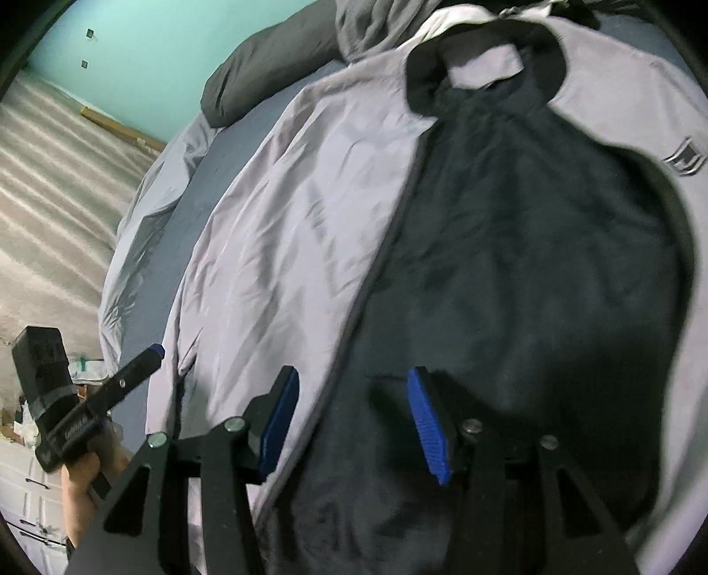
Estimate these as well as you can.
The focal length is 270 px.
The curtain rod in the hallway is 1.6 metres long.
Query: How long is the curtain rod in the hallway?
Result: The curtain rod in the hallway is 1.6 metres long.
Query: Is distance camera to the point at (378, 109) smaller than 100 millimetres?
Result: Nope
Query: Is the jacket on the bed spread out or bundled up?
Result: Spread out
Query: The point at (382, 486): less than 50 millimetres from camera?
Result: Nope
Query: i need the depth for the spot at (283, 212)
Result: 235 millimetres
Query: which one closer to camera, the point at (509, 164) or the point at (197, 119)?
Result: The point at (509, 164)
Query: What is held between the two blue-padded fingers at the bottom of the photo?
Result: Nothing
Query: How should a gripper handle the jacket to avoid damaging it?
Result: Pinch the fabric gently and lift it slowly so it doesn't snag or tear.
